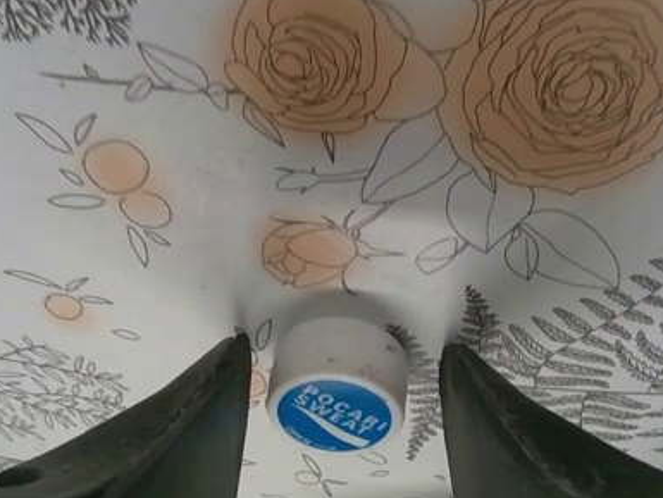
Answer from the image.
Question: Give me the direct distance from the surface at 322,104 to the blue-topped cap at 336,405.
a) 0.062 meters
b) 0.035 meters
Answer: a

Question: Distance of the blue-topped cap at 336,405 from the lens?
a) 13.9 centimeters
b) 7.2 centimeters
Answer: a

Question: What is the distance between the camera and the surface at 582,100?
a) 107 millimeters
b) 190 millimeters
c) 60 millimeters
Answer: a

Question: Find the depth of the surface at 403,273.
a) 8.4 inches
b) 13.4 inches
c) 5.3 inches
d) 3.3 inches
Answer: c

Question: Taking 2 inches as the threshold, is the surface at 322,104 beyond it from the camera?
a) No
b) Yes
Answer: b

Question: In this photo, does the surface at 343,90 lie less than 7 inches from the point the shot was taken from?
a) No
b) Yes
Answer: b

